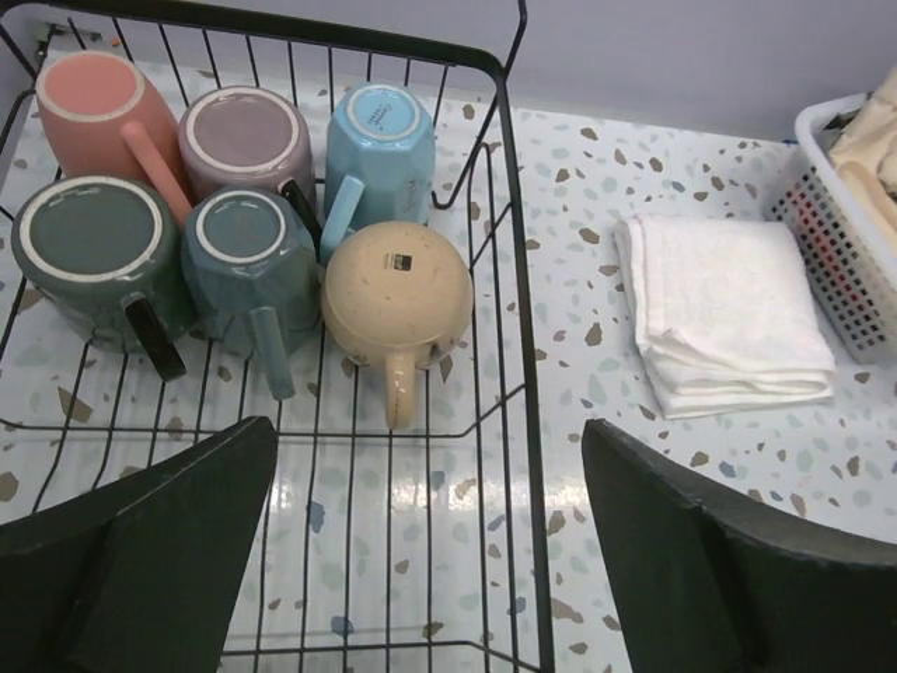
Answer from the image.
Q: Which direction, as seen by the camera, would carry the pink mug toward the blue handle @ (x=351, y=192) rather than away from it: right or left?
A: Right
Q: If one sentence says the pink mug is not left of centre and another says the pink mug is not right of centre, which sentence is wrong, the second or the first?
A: The first
